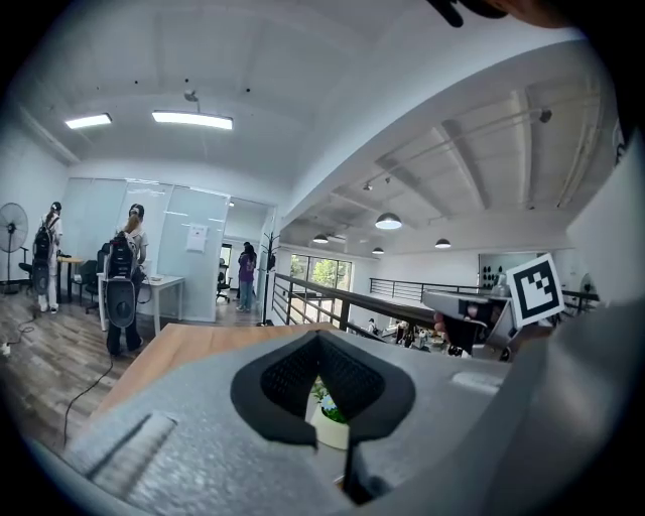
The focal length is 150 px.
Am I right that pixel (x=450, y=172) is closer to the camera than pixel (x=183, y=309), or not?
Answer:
No
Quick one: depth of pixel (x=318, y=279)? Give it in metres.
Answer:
Approximately 6.85 meters
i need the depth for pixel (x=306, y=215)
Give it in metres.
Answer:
Approximately 5.65 meters
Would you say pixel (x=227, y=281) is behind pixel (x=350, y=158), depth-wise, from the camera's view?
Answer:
Yes
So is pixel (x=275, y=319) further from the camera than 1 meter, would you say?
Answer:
Yes
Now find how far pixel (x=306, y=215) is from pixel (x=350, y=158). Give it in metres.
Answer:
Approximately 4.54 meters
